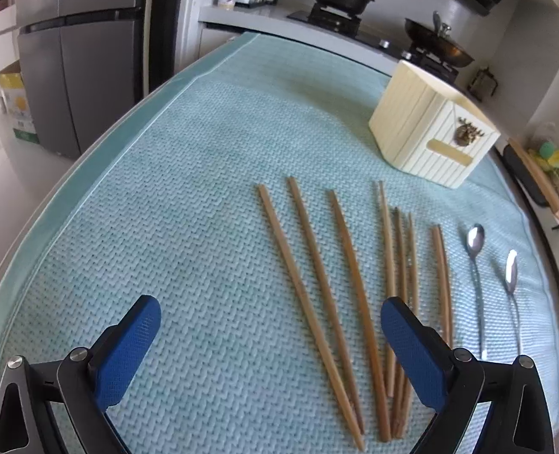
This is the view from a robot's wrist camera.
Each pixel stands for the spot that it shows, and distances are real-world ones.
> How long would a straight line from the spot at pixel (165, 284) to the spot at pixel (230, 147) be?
approximately 16.2 cm
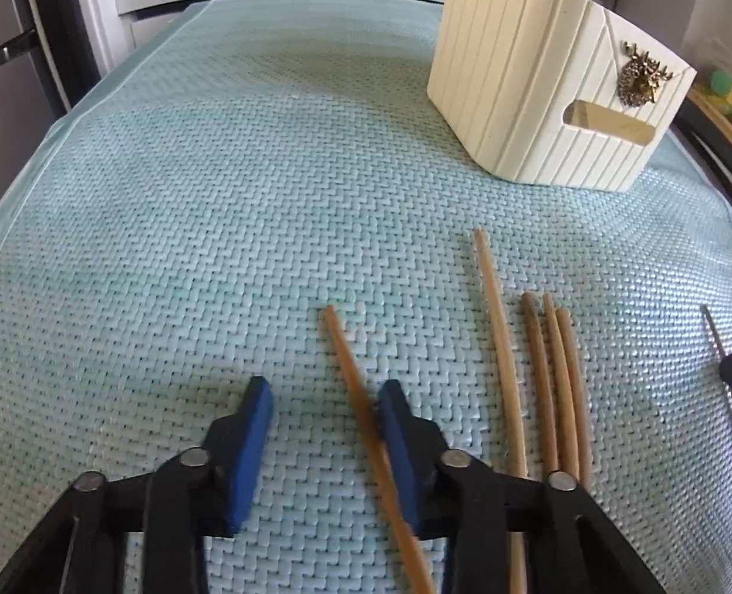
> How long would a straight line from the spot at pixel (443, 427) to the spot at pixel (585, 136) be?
approximately 18.3 cm
